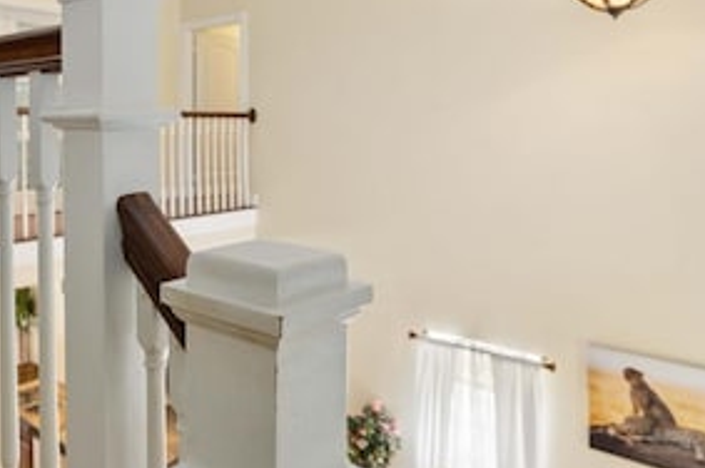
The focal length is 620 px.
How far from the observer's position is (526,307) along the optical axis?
4983mm

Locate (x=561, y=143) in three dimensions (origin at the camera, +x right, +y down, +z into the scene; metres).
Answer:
(1.37, -0.67, 4.70)

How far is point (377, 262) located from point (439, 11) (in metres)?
2.13

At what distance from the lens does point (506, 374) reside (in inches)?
201

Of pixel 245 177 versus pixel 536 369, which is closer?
pixel 536 369

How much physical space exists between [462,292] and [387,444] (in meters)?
1.39

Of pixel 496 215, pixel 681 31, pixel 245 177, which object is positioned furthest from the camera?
pixel 245 177

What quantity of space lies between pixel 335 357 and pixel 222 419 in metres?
0.11

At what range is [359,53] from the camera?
17.6 ft

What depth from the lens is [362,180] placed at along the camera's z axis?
18.2 feet

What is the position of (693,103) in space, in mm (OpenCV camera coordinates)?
(2009, -853, 4306)

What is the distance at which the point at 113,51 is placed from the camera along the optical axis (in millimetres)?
671

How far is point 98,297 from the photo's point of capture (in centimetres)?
74

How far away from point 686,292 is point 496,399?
1467 mm

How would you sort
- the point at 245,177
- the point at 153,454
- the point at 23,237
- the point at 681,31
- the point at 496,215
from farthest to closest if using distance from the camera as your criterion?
the point at 245,177
the point at 496,215
the point at 681,31
the point at 23,237
the point at 153,454

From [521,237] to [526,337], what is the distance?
701 mm

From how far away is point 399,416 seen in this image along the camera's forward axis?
223 inches

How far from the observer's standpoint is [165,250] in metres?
0.69

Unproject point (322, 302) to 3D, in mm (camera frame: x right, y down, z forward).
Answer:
(-31, 53, 543)

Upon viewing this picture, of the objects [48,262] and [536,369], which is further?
[536,369]

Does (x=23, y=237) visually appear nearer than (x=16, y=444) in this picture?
No

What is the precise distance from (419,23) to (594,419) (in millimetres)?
3046

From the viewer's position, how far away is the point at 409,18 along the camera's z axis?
16.8 feet
